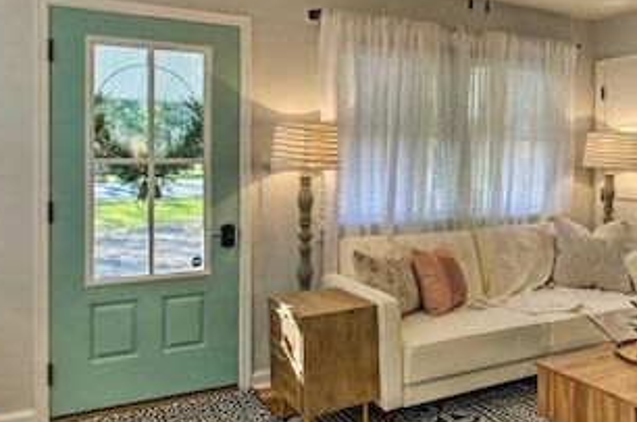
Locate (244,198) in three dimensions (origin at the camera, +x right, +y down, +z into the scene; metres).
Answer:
(-0.41, -0.09, 3.68)

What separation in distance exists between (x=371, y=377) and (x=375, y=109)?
1652 millimetres

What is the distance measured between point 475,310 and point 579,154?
1.92 m

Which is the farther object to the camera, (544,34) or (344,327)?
(544,34)

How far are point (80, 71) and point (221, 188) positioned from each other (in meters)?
0.95

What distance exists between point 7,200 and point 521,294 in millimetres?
2959

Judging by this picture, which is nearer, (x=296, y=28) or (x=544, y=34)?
(x=296, y=28)

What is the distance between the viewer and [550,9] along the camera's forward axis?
4.37 m

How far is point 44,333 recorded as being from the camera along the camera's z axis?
3.38 m

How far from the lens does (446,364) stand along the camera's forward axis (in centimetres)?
315

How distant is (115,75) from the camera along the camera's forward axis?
3373mm

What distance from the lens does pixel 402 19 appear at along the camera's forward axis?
3872 millimetres

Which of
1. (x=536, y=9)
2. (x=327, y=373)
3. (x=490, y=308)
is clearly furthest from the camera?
(x=536, y=9)

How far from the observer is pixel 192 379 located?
3683 millimetres

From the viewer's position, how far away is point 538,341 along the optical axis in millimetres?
3368

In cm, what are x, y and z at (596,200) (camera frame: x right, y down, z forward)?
(225, -8, 470)

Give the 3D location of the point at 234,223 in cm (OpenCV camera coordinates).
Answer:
(-46, 6, 367)

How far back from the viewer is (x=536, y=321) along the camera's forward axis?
133 inches

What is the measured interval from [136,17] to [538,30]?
2881mm

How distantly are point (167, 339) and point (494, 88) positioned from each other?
266 centimetres

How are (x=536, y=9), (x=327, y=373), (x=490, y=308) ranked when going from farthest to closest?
(x=536, y=9), (x=490, y=308), (x=327, y=373)

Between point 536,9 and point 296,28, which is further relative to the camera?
point 536,9

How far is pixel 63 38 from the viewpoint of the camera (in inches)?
128
